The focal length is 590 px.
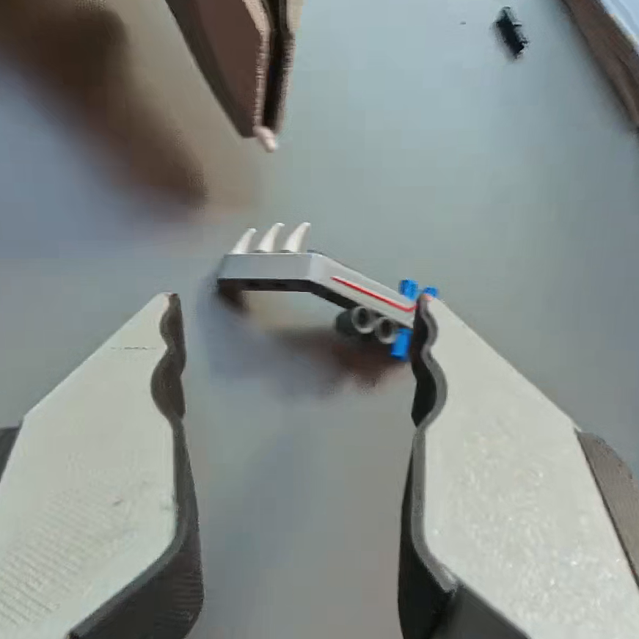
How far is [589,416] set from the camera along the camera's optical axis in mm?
183

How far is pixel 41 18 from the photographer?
18.4 cm

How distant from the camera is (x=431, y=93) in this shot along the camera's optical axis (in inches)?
8.32

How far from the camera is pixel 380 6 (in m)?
0.219

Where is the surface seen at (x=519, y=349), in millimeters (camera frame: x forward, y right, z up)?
(185, 61, -11)

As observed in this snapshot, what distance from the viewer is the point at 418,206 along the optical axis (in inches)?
7.64

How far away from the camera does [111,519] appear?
0.074 meters

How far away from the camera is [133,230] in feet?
0.550

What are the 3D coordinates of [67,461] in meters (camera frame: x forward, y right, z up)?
(0.083, -0.037, -0.021)

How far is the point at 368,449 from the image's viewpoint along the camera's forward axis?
0.533ft

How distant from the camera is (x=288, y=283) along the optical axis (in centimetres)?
15.7
